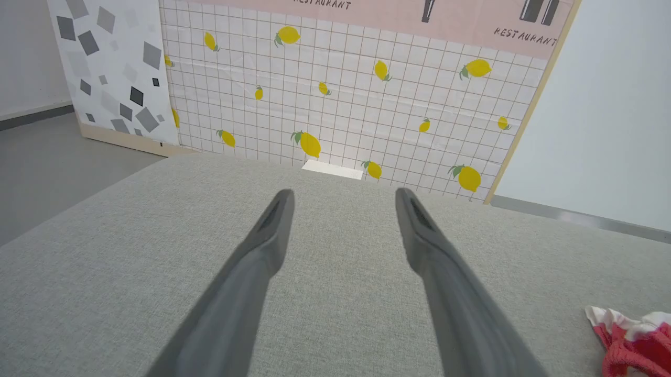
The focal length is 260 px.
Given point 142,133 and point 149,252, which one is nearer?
point 149,252

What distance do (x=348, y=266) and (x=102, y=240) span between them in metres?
0.25

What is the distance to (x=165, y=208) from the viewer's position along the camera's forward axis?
0.993ft

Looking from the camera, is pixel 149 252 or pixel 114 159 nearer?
pixel 149 252

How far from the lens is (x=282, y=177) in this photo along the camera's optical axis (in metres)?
0.40

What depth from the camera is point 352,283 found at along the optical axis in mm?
237

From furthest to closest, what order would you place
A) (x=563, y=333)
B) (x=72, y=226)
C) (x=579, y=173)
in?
(x=579, y=173) > (x=72, y=226) > (x=563, y=333)

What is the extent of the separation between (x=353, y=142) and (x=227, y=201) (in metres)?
0.60

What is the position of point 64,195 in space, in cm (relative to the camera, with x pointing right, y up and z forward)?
(-84.2, -5.0, 77.8)

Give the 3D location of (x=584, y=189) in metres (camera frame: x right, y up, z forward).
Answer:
(0.944, -0.038, 0.934)

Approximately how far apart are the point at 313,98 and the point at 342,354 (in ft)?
2.47

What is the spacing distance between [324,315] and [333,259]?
6.0 cm

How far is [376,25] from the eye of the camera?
0.70 m

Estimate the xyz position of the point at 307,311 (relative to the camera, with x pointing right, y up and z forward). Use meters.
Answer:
(-0.021, -0.108, 0.209)

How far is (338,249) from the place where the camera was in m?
0.27

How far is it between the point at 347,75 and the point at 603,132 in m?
0.89

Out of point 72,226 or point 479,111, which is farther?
point 479,111

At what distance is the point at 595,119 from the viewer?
0.83 meters

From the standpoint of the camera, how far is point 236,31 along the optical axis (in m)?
0.78

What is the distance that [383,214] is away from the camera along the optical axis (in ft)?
1.12

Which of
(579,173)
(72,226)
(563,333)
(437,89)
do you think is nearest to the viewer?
(563,333)

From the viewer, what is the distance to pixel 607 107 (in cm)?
80.3

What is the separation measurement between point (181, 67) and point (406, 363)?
39.95 inches
